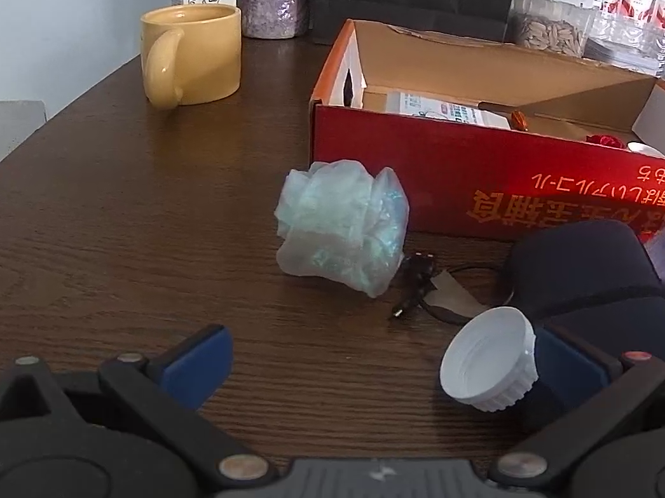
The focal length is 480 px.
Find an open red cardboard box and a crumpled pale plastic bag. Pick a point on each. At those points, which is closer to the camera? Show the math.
Open red cardboard box: pixel (515, 169), depth: about 23.8 cm
Crumpled pale plastic bag: pixel (343, 227), depth: about 19.1 cm
Comparison: 19.1 < 23.8
Closer to the camera: crumpled pale plastic bag
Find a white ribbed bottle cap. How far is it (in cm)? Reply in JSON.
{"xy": [489, 360], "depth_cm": 16.0}
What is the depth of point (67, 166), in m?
0.286
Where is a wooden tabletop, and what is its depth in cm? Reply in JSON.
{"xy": [102, 233], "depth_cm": 23.3}
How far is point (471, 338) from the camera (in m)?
0.173
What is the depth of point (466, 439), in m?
0.162
